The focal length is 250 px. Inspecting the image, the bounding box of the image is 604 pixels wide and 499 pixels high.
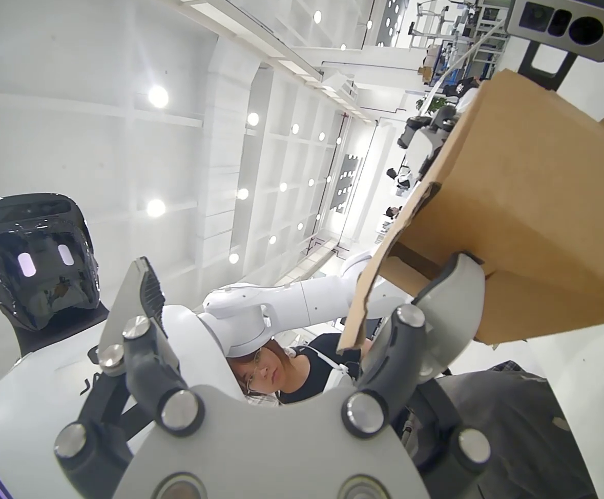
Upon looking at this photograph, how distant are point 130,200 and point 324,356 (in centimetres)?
399.1

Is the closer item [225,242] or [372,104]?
[225,242]

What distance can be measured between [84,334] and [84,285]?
137 mm

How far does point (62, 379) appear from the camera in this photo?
21.3 cm

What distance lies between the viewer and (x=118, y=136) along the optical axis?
3.079 metres

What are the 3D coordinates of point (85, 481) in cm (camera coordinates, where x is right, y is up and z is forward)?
(-5.2, -5.6, 5.0)

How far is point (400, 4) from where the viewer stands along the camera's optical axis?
5105mm

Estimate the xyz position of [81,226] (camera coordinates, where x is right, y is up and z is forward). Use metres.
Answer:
(-0.385, 0.039, 0.385)

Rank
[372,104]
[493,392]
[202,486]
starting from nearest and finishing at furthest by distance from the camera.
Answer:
[202,486] < [493,392] < [372,104]

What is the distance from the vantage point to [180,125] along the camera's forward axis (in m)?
3.664

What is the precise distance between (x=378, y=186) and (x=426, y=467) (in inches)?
275.43

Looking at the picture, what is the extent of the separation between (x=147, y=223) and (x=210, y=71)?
2672 mm

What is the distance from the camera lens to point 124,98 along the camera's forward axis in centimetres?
295.1

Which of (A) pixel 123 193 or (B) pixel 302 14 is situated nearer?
(A) pixel 123 193

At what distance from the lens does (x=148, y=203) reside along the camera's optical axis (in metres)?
3.740

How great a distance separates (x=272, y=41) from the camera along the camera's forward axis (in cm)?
361.8

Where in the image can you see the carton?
(523, 185)

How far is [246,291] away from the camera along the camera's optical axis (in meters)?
0.471
